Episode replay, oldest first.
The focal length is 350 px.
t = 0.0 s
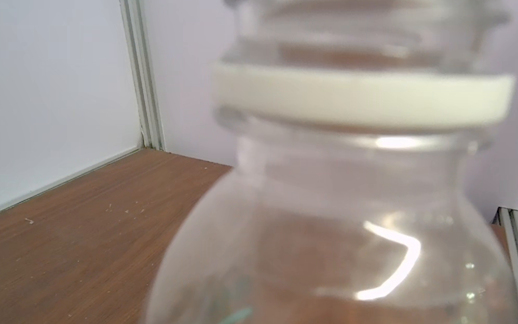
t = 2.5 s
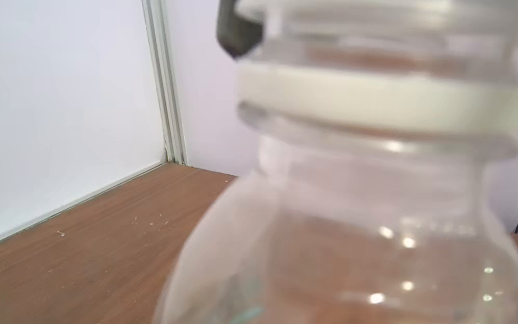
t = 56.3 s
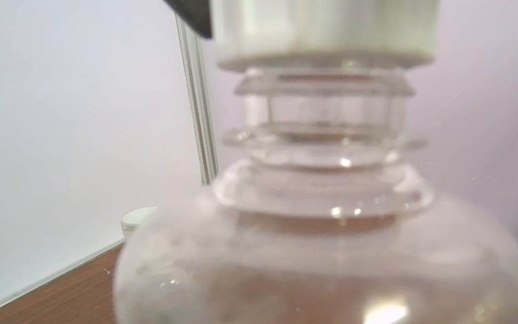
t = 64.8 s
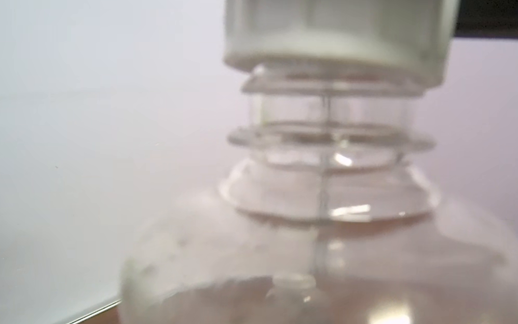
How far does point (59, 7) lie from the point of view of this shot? approx. 49.8 centimeters
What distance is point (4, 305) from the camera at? approx. 48.9 centimeters
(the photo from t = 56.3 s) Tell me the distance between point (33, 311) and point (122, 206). approx. 22.7 centimeters
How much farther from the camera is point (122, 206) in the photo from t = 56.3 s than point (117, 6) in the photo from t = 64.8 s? 13.9 centimeters
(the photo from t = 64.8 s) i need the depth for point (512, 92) approx. 50.2 centimeters
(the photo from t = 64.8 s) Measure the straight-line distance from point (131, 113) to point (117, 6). approx. 12.7 centimeters
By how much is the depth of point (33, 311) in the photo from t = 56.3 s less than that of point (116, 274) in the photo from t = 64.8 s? 9.4 centimeters
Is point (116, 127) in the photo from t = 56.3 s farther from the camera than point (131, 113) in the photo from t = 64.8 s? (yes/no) yes
